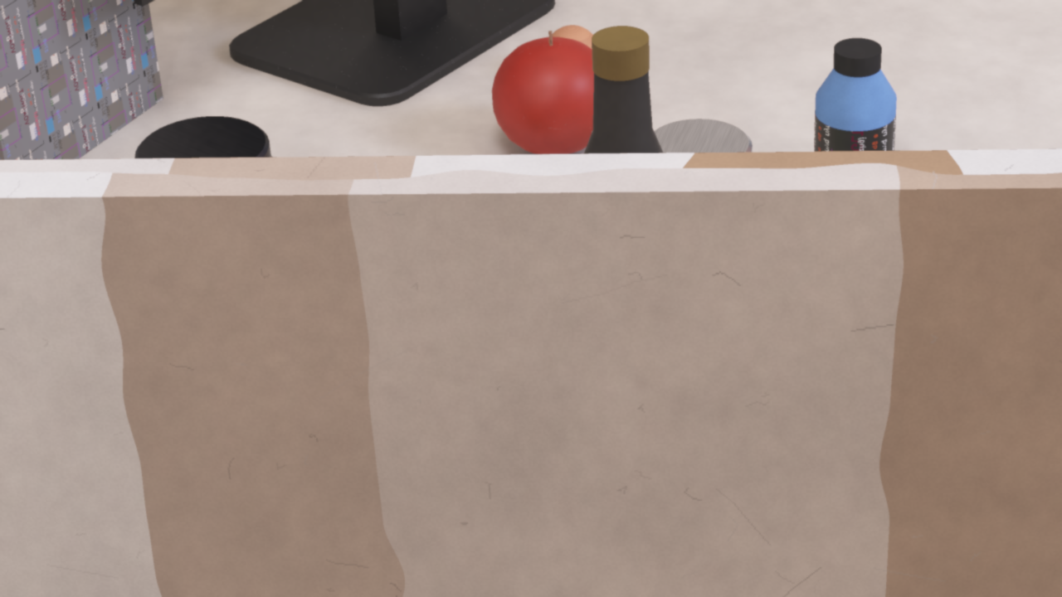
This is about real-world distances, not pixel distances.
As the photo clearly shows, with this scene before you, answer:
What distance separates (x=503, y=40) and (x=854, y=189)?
44.45 inches

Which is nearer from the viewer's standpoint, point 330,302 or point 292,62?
point 330,302

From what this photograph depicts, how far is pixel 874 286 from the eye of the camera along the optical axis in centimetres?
56.3

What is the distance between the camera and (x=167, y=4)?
5.734 ft

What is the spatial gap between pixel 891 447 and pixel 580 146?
909 mm

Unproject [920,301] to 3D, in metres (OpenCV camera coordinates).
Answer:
(0.100, 0.001, 0.565)

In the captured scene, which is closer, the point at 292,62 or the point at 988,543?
the point at 988,543

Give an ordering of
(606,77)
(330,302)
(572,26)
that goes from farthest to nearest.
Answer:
(572,26) > (606,77) > (330,302)

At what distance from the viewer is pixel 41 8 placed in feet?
4.802

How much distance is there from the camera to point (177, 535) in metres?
0.623

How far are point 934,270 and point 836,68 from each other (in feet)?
2.740

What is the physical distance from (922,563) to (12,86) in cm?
98.1

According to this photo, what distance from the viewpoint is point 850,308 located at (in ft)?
1.862

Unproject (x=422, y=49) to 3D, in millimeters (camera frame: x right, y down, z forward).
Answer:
(-81, -186, 1636)

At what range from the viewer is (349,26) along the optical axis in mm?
1675

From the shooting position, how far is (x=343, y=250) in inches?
22.34

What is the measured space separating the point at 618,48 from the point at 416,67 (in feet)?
1.654

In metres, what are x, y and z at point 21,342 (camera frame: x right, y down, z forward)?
(-0.137, 0.012, 0.589)

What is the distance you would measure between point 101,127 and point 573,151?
1.111ft

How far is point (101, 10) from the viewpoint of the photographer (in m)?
1.520

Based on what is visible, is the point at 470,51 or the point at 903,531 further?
the point at 470,51

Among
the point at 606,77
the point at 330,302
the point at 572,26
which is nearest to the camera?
the point at 330,302

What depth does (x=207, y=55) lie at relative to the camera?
5.465 feet
